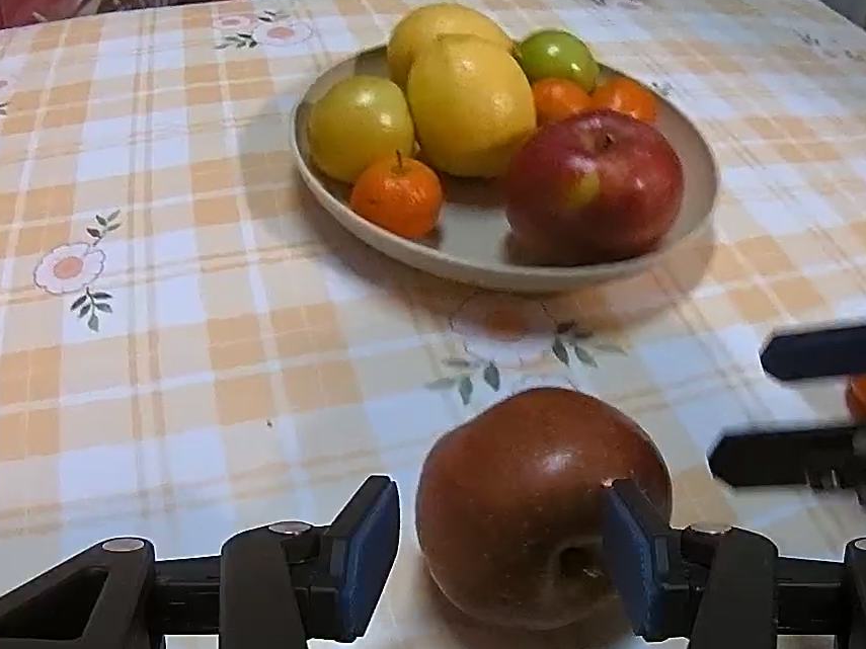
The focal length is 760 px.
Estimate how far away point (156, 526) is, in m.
0.204
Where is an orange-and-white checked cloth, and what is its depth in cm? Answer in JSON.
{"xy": [29, 295], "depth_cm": 25.7}
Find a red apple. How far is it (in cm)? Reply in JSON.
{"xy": [598, 185], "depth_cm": 26.2}
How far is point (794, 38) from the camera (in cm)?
56.0
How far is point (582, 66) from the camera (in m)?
0.366
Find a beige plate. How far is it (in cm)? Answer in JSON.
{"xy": [485, 236], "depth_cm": 31.4}
